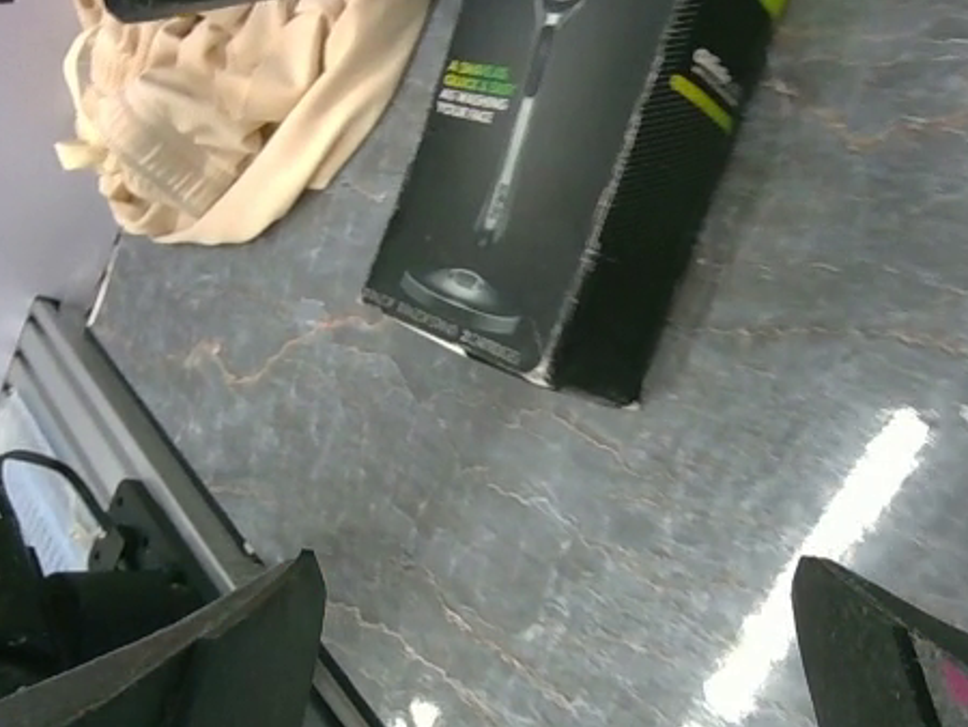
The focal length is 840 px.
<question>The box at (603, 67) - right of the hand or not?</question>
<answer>yes</answer>
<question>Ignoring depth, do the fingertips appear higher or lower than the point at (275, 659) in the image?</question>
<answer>higher</answer>
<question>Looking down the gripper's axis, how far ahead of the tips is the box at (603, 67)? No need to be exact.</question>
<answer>18 centimeters</answer>
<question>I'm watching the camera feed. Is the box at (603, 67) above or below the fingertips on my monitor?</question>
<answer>above</answer>
